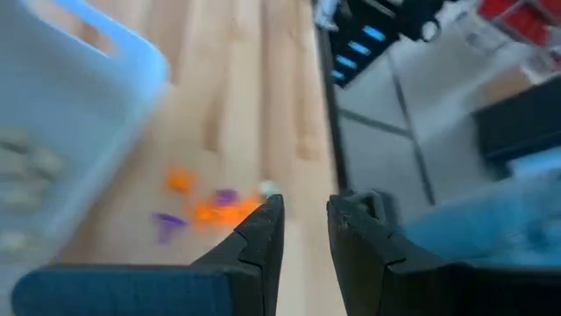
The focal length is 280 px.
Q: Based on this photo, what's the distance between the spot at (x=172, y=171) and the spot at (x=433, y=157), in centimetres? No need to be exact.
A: 214 cm.
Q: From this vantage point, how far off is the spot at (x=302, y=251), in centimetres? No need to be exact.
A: 27 cm.
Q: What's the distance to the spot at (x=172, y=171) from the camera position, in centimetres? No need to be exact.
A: 24 cm.
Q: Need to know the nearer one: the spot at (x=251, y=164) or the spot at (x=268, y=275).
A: The spot at (x=268, y=275).
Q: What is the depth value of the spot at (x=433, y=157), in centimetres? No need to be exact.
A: 203 cm.
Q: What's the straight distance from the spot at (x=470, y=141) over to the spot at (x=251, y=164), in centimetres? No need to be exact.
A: 276 cm.
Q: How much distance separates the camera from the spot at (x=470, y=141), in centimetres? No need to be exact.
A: 246 cm.
